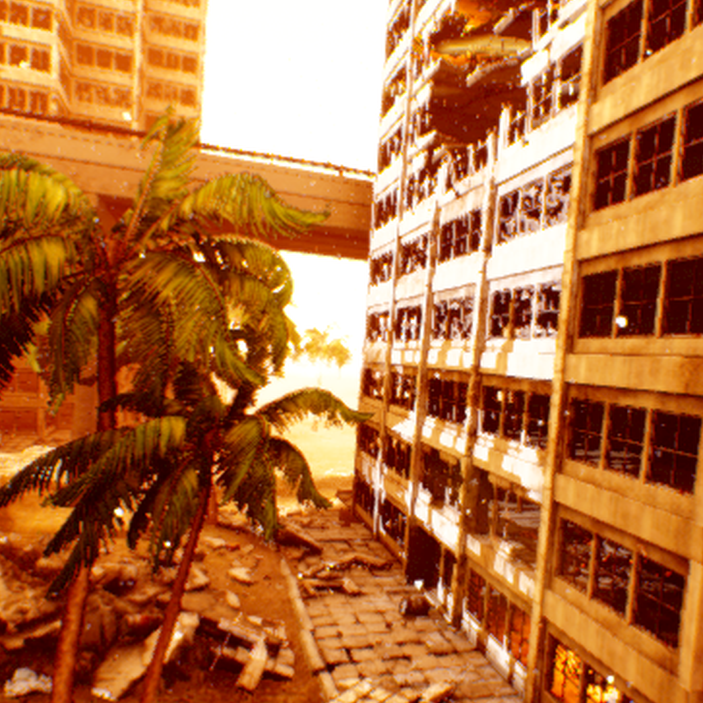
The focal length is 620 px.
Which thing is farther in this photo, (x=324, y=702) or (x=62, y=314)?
(x=324, y=702)

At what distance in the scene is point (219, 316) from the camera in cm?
957

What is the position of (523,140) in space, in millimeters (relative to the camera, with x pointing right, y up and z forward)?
(5198, 6203, 18633)

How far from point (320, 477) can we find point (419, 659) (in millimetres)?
27744

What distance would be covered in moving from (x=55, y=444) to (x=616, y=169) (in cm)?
4443

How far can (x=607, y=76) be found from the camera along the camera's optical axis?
14983 mm

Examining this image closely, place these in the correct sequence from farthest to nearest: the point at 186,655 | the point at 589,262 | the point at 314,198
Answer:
the point at 314,198 > the point at 186,655 > the point at 589,262

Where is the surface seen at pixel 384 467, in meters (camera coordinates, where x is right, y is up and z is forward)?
(1.69, -5.72, 29.64)

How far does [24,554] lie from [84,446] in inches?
517

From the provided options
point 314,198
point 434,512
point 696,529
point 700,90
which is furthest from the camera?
point 314,198

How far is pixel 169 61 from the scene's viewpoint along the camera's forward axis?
6494 centimetres

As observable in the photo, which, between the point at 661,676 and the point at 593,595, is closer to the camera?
the point at 661,676

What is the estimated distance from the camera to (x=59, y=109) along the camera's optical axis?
51870mm

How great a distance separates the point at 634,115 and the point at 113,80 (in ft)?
172

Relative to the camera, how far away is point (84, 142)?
34074 mm

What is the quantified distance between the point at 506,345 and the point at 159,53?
57646 mm

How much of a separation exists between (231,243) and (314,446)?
4877 cm

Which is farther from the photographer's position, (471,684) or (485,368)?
(485,368)

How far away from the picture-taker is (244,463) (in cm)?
877

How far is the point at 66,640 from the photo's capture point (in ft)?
39.0

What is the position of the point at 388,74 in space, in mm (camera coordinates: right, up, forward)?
(2095, 14346, 33716)

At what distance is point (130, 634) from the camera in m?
16.3

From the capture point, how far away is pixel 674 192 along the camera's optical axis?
39.9 feet
